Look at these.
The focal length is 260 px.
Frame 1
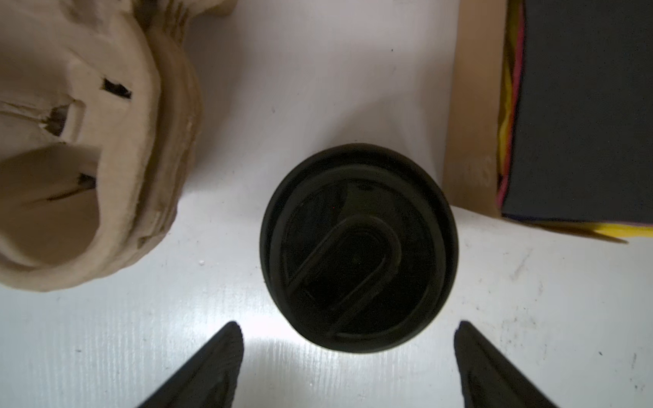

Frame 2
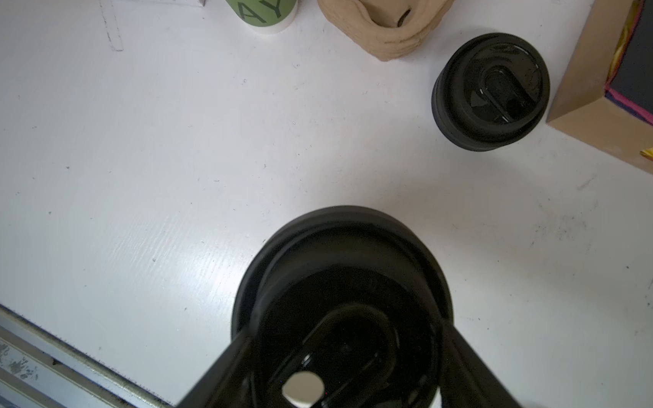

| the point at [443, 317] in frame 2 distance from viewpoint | 9.5 centimeters |
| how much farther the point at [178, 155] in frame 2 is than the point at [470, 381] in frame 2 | 19.2 centimeters |
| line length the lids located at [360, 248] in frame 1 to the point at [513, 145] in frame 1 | 6.8 centimeters |
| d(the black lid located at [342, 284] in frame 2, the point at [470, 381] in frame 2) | 4.4 centimeters |
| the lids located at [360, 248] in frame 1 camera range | 10.4 centimeters |
